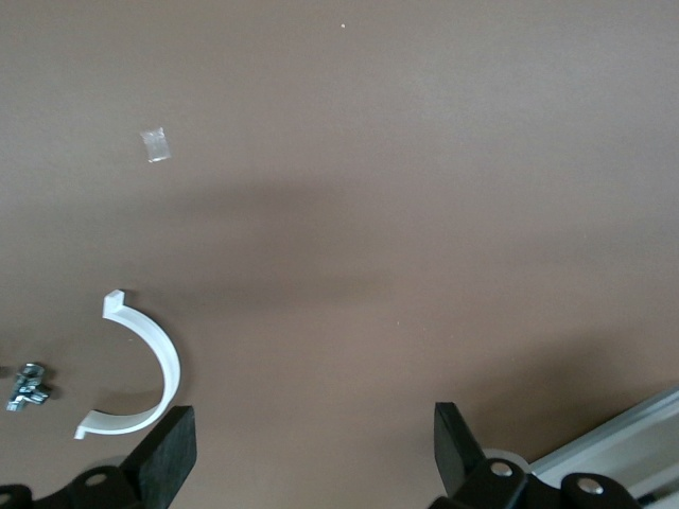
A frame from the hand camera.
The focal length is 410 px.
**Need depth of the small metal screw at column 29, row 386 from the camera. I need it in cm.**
47 cm

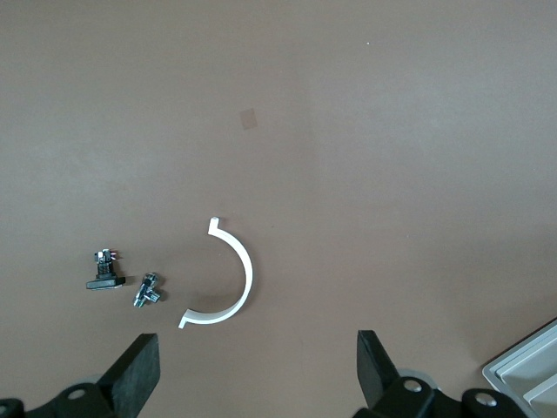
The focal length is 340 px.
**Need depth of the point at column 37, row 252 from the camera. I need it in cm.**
58 cm

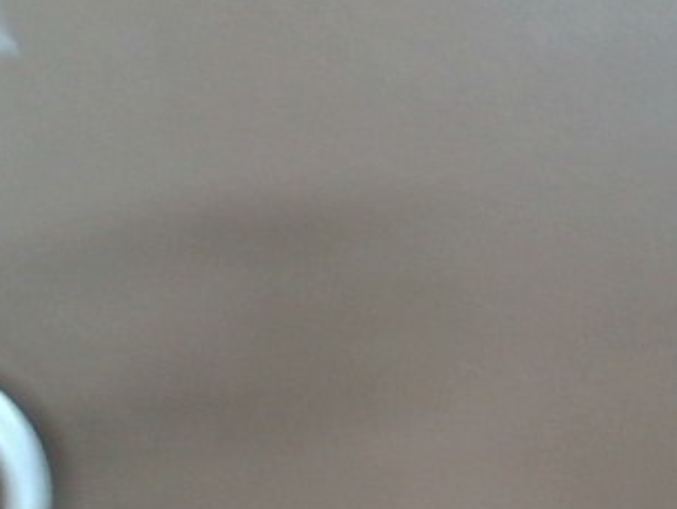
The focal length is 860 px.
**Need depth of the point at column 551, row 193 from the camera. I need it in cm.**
45 cm

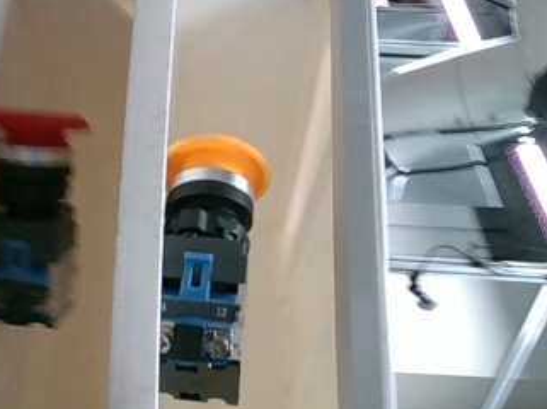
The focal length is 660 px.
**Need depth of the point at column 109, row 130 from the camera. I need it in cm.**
27 cm

